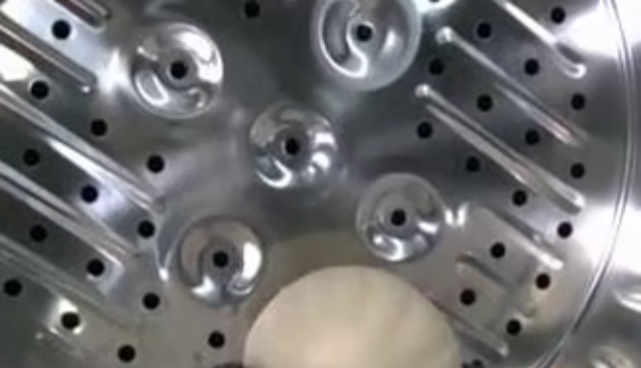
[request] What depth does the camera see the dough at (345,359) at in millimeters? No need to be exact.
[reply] 215 mm
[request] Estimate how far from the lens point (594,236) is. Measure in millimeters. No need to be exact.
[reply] 267 mm
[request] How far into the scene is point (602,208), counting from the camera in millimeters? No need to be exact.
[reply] 267 mm
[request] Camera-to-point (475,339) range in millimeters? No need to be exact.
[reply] 265 mm
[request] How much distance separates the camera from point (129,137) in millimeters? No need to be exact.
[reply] 244 mm
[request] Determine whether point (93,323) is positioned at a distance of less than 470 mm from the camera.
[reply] yes
